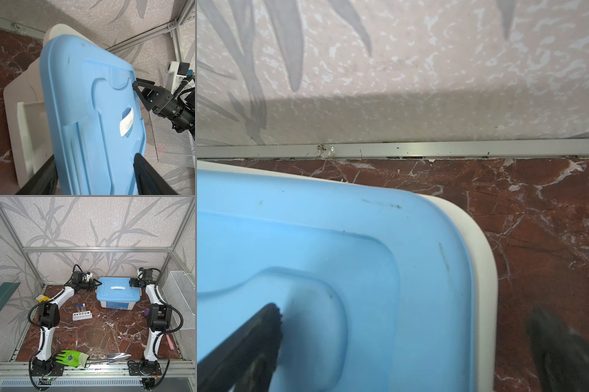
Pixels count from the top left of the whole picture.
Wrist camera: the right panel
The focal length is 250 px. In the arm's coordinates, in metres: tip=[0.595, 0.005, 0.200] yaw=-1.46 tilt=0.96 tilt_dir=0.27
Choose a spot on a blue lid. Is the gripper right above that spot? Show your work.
Blue lid: at (211, 238)
Where the gripper would land: (400, 315)
Error right in the image ≈ -0.095 m
Error up in the image ≈ 0.033 m
Image right, in the arm's axes = (cos(yaw), sin(yaw)) = (cos(-1.46), sin(-1.46)) = (0.111, -0.994)
Image up, in the arm's axes = (-sin(yaw), cos(yaw)) = (0.994, 0.111)
Move = error right × image right + error up × image up = -0.095 × (0.111, -0.994) + 0.033 × (0.994, 0.111) = (0.022, 0.098) m
New position = tip + move = (0.595, 0.005) + (0.022, 0.098) = (0.617, 0.103) m
Length of the move = √(0.022² + 0.098²) = 0.100 m
Lined up (within 0.02 m)? 0.100 ≥ 0.02, so no
